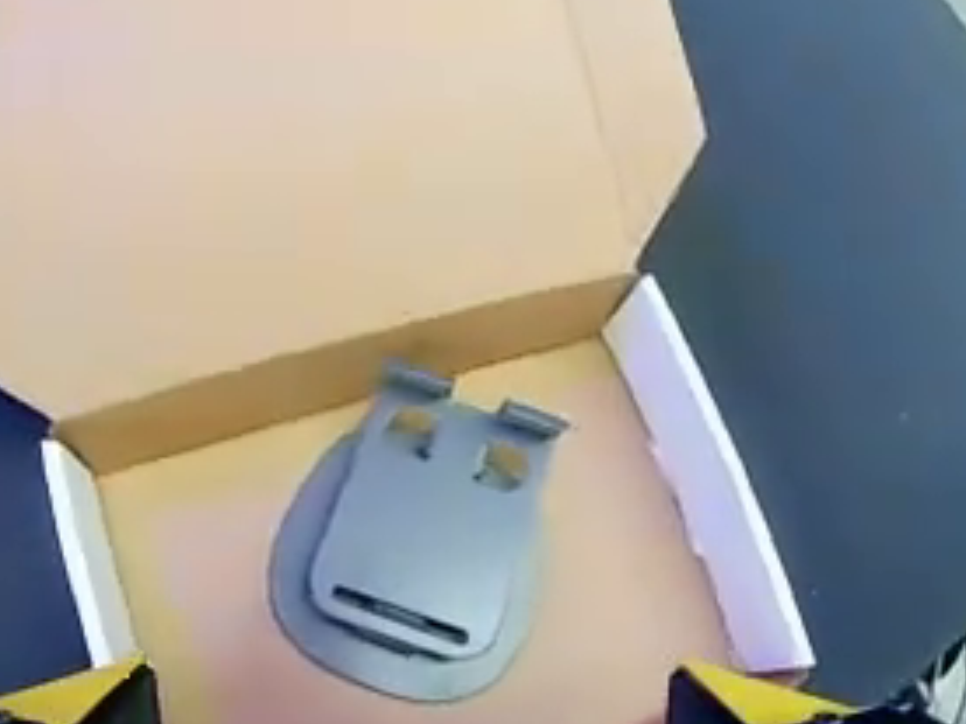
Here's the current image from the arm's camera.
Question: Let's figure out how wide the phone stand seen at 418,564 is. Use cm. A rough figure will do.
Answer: 8cm

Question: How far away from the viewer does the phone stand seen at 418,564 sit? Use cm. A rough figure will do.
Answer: 21cm

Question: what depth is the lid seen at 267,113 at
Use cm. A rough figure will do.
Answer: 20cm

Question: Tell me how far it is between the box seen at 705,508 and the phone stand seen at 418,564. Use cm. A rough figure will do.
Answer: 10cm

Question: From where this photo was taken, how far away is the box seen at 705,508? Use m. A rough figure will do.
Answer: 0.23m

